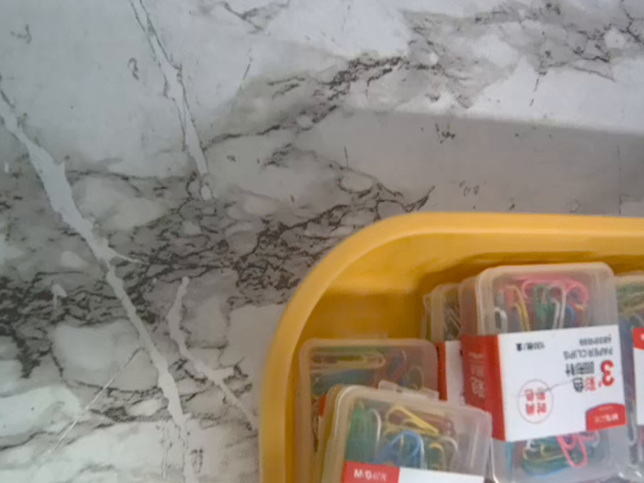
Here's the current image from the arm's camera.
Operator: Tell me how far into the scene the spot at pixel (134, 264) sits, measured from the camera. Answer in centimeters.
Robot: 16.2 cm
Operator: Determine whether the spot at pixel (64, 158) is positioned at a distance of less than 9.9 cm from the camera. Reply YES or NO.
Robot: NO
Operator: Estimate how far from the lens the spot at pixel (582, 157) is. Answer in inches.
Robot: 8.9 in
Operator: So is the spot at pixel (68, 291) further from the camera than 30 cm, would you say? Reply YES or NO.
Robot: NO
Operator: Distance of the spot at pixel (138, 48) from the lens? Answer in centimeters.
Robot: 17.3 cm
